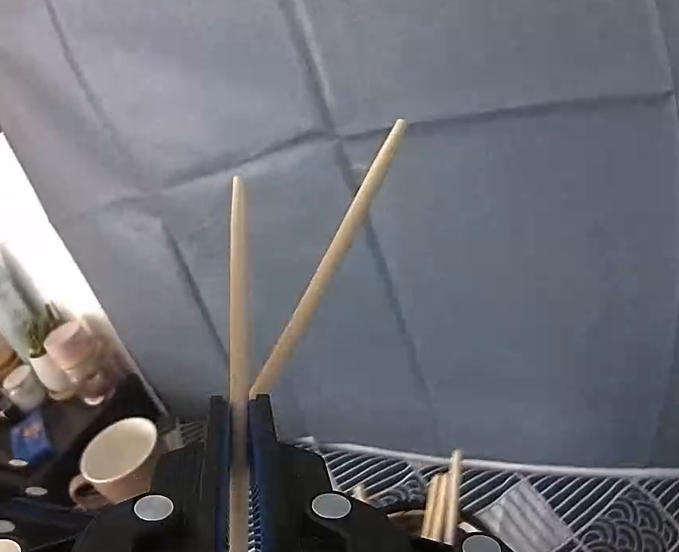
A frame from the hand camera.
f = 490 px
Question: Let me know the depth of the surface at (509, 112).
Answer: 24.8 centimetres

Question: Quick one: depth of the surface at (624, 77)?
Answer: 20.9 centimetres

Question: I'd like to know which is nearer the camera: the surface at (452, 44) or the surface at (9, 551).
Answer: the surface at (9, 551)

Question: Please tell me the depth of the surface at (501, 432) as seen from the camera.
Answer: 38.8 centimetres

